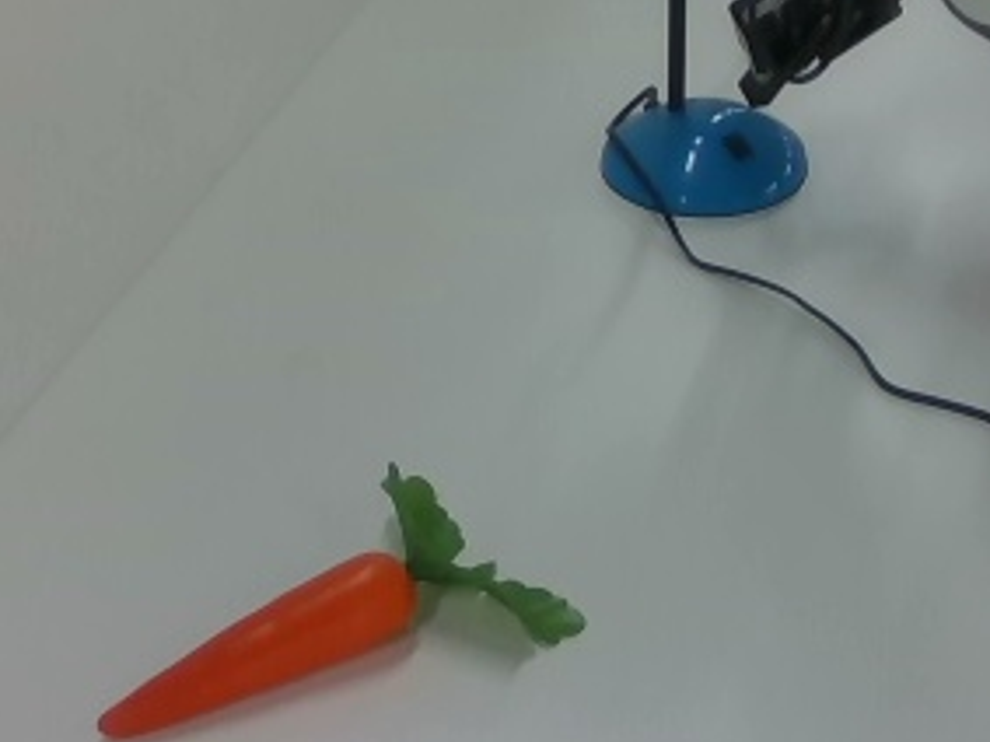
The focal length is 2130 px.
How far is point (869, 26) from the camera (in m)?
1.340
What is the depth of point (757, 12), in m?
1.281
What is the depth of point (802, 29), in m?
1.305
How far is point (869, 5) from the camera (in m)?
1.258
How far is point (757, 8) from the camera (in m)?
1.281
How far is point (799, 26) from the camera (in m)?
1.299
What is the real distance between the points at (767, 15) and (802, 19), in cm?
2.4
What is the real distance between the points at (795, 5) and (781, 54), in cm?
5.8
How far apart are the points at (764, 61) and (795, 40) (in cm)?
2.4
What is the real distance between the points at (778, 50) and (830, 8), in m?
0.056
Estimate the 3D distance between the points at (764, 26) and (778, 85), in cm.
8.8
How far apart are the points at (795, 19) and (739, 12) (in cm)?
3.5
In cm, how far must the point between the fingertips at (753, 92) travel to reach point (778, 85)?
2.4
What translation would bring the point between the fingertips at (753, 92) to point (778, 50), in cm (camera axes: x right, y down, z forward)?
0.9, -1.9, -4.8
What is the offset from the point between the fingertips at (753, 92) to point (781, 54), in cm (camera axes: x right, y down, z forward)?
1.0, -1.5, -5.5
